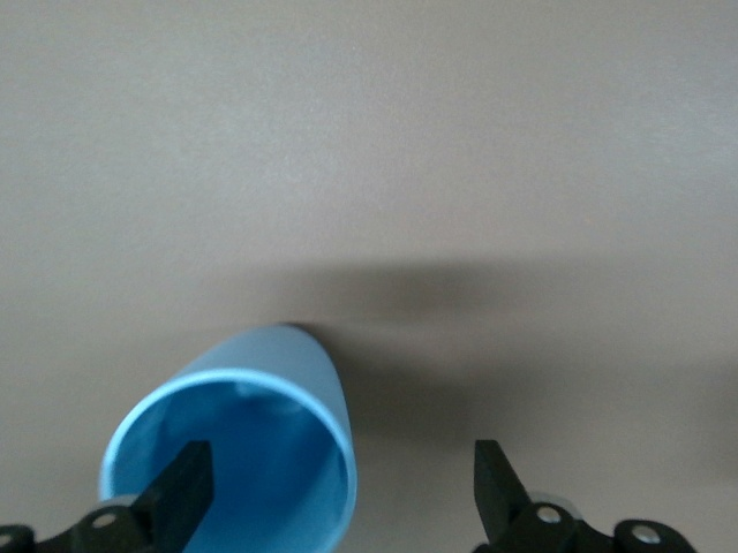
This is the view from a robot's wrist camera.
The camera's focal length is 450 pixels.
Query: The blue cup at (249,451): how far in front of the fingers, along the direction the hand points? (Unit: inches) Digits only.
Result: 1.5
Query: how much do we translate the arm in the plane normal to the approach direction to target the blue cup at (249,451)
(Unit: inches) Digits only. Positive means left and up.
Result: (+1.8, -0.8)
